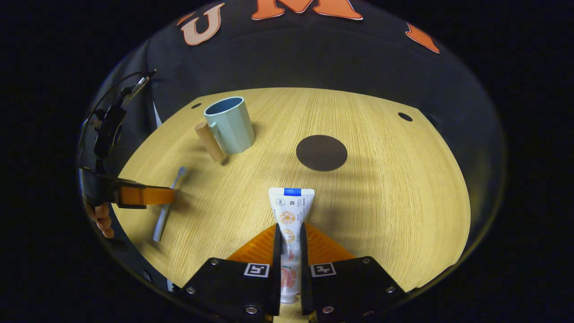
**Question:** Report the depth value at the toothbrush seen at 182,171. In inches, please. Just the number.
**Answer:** 10.2

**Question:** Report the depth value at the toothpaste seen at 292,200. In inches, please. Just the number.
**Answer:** 5.6

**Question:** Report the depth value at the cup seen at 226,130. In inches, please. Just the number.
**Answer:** 9.0

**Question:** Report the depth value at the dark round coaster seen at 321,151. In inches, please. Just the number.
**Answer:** 10.1

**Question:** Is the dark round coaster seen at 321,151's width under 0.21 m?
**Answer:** yep

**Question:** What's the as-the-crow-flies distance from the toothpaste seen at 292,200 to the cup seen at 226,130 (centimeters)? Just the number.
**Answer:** 17.8

